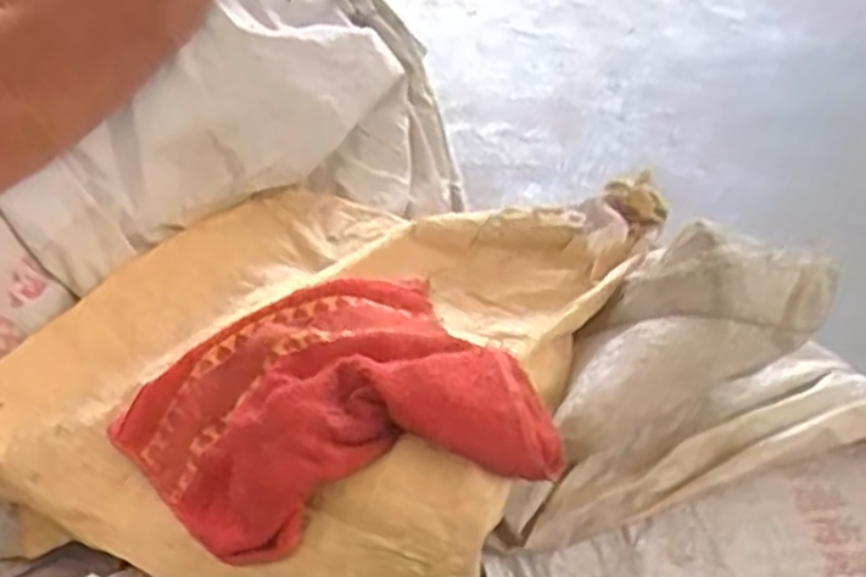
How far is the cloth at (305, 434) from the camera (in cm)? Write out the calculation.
Edge pixels: (137, 468), (512, 359)
True span ≈ 27.9 cm
Apparent span = sqrt((512 - 137)^2 + (468 - 359)^2) = 391 px
Focal length ≈ 890 px
Distance from the camera = focal length * true span / apparent span = 890 * 27.9 / 391 = 63.5 cm
